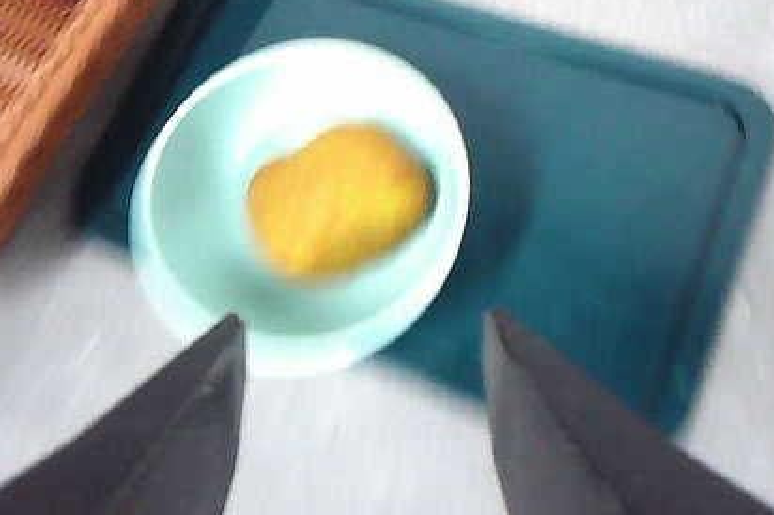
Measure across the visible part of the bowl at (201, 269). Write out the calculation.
Real span ≈ 12.0 cm
Edges: (158, 136), (447, 272)
Apparent span = √((447 − 158)² + (272 − 136)²) = 319 px
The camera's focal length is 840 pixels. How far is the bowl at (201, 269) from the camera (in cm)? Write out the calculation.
Depth = focal length × real span / apparent span = 840 × 12.0 / 319 = 31.6 cm
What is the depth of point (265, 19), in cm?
39.7
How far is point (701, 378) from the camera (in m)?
0.30
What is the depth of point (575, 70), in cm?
35.9
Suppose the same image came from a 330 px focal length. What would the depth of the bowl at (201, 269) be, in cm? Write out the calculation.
Depth = focal length × real span / apparent span = 330 × 12.0 / 319 = 12.4 cm
